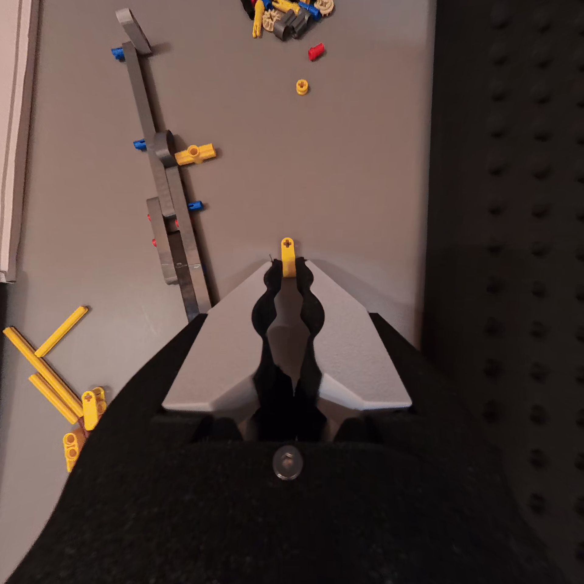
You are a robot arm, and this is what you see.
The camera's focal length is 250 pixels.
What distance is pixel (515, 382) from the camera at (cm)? That's 12.6 centimetres.
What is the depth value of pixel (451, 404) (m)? That's 0.064 metres.
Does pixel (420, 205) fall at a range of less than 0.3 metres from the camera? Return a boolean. True
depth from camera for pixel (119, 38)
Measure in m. Roughly 0.163 metres from the viewpoint.
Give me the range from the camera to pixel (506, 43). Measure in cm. Roughly 13.7 centimetres from the viewpoint.
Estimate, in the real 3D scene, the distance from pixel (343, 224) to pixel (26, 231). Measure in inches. That's roughly 8.0 inches.
